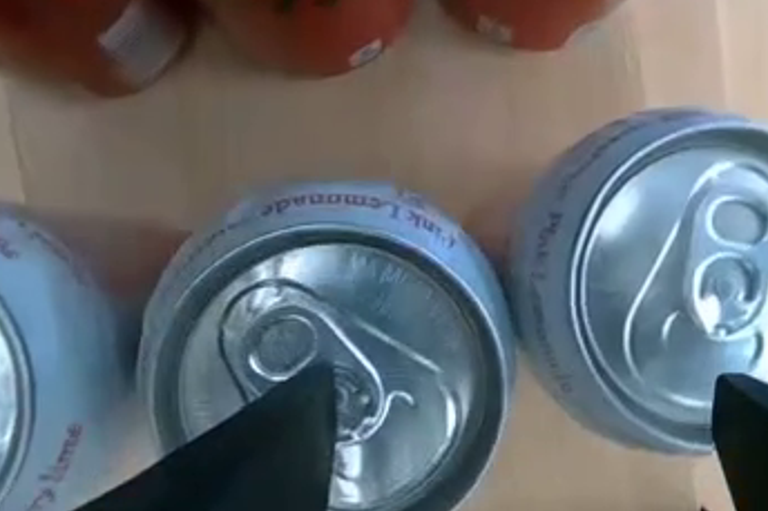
Question: Specify the displacement of the fingertips to the silver can at column 697, row 275, resolved along the gripper's left-right, up-down and forward-back axes. Reply in plain English.
Answer: Approximately 2.6 centimeters to the right, 1.4 centimeters up and 1.6 centimeters forward.

